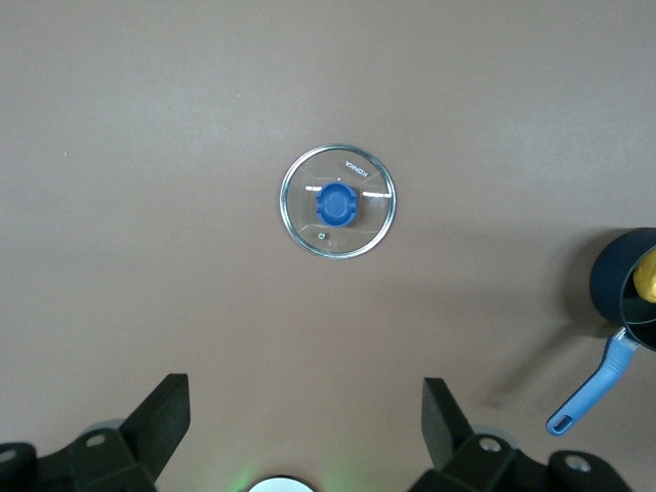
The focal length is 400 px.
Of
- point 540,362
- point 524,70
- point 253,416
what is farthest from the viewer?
point 253,416

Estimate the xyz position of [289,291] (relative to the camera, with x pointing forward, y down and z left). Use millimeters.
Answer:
(633, 65, 66)

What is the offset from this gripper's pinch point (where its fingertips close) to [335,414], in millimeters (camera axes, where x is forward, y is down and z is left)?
(508, 217, -18)

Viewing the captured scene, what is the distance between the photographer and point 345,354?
650 millimetres

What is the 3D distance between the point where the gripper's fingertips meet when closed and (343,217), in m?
0.382

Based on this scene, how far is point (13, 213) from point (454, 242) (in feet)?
2.288

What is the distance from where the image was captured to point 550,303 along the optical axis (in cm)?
61.8

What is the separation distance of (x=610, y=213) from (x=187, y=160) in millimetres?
640

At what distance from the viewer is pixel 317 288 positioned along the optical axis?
2.066 ft

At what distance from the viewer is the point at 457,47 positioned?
55.2 cm

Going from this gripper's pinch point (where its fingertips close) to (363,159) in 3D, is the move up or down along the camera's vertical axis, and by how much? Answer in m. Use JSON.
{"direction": "up", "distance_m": 0.197}

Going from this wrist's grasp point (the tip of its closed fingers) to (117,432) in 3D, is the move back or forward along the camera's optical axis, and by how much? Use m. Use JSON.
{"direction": "back", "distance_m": 0.055}

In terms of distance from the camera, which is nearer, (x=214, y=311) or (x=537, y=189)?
(x=537, y=189)

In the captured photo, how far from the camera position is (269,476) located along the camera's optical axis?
2.311ft

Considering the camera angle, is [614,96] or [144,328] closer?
[614,96]

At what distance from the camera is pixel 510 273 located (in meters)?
0.611

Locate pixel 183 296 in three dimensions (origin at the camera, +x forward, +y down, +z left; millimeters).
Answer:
(643, 75, 239)

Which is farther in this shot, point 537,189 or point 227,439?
point 227,439

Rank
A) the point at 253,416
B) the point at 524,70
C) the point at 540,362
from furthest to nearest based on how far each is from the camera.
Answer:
the point at 253,416
the point at 540,362
the point at 524,70

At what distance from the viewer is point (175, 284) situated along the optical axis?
640mm

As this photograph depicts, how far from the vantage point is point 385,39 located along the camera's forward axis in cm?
55.4

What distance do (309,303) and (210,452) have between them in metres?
0.333

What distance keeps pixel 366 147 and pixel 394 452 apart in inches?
20.22

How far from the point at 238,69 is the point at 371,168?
24.0 cm

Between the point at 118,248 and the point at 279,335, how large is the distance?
11.55 inches

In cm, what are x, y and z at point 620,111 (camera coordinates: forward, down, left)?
(55.8, -19.7, -41.0)

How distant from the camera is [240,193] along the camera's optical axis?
606 millimetres
